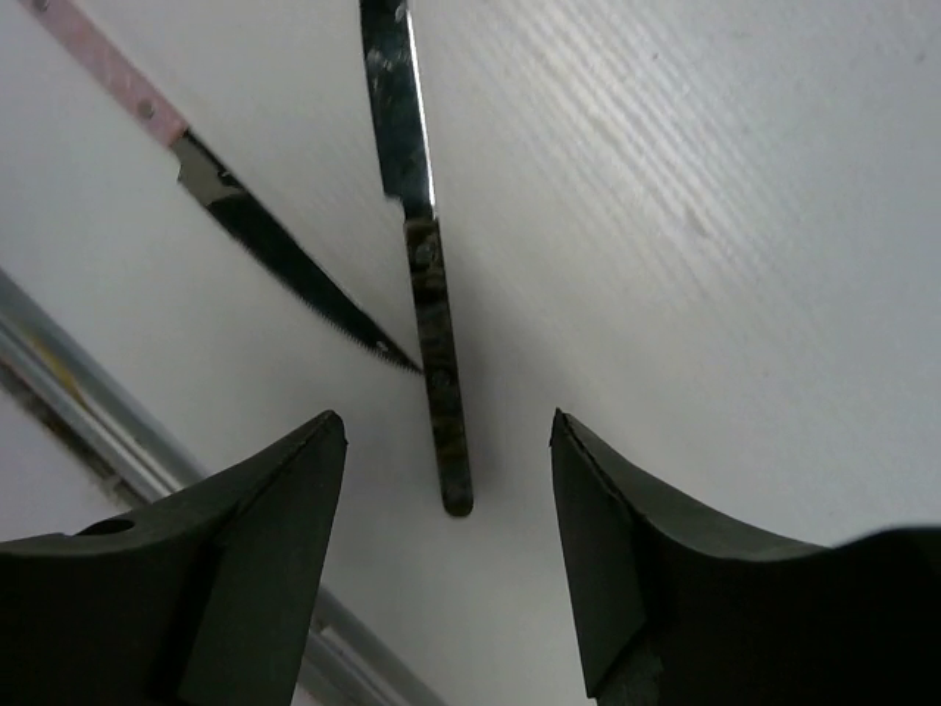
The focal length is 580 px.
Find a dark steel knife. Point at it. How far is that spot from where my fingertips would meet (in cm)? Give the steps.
Where the fingertips would meet: pixel (446, 426), depth ~ 14.9 cm
Dark steel knife: pixel (208, 177), depth ~ 20.8 cm
Forward = object depth - fingertip depth = 20.8 - 14.9 = 5.9 cm
Right of the fingertips ~ -8.9 cm
Down from the fingertips ~ -8.4 cm
Distance = sqrt(forward**2 + right**2 + down**2) = sqrt(5.9**2 + (-8.9)**2 + (-8.4)**2) = 13.6 cm
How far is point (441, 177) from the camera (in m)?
0.201
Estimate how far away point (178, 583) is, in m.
0.065
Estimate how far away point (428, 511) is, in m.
0.237
